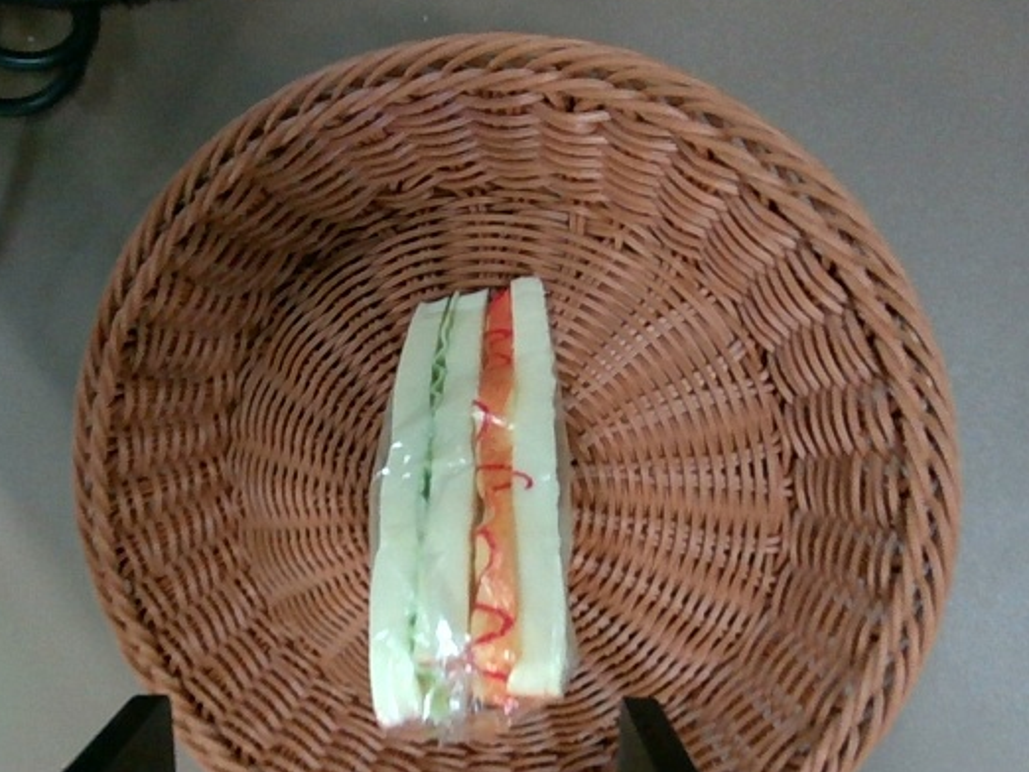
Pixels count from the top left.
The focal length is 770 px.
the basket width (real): 29.2 cm.
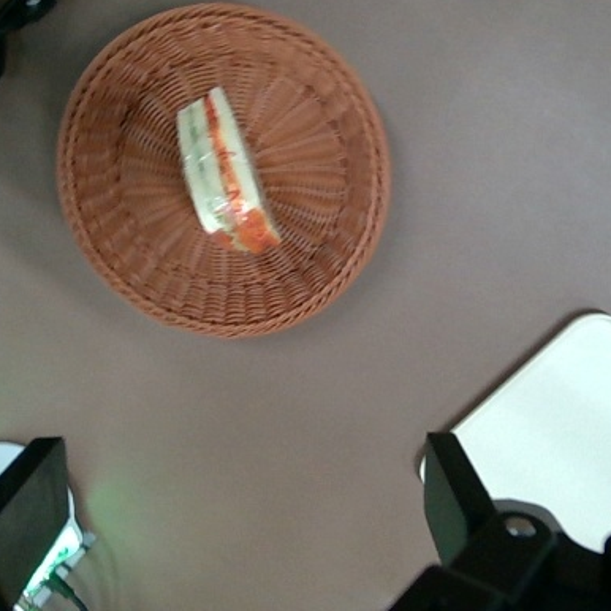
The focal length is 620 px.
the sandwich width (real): 5.5 cm.
